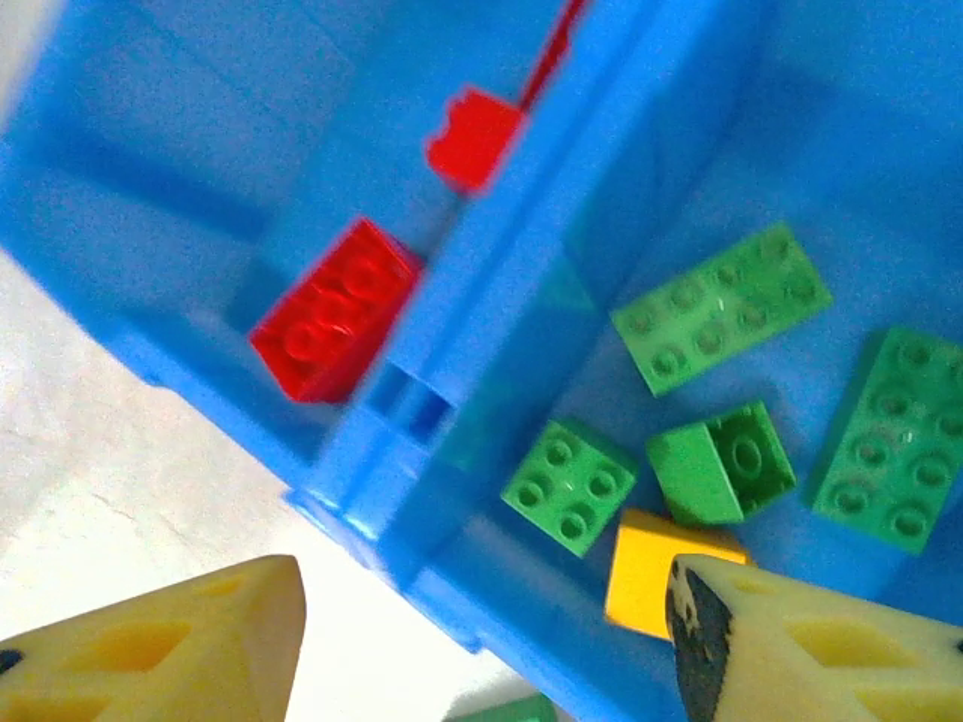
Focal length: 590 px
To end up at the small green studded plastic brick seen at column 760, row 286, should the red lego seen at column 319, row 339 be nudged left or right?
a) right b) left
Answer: a) right
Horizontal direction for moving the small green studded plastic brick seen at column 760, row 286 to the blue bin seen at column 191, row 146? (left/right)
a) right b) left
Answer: b) left
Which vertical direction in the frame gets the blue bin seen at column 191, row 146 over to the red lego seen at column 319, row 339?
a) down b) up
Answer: a) down
